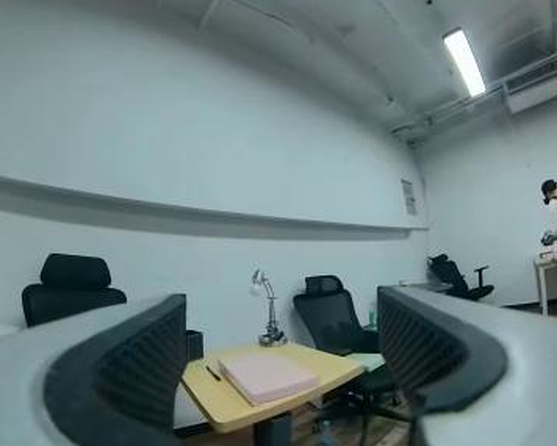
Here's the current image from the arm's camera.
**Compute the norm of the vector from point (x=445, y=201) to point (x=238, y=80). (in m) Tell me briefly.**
3.71 m

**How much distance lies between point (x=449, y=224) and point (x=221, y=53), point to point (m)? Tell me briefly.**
About 4.03 m, straight-line.

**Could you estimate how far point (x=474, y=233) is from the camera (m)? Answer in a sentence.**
I'd estimate 3.10 m.

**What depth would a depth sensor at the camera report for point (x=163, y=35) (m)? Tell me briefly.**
About 1.31 m from the camera.

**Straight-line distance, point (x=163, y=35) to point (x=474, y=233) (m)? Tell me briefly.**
roughly 4.61 m

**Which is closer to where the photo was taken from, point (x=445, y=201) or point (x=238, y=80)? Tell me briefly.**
Looks like point (x=238, y=80).

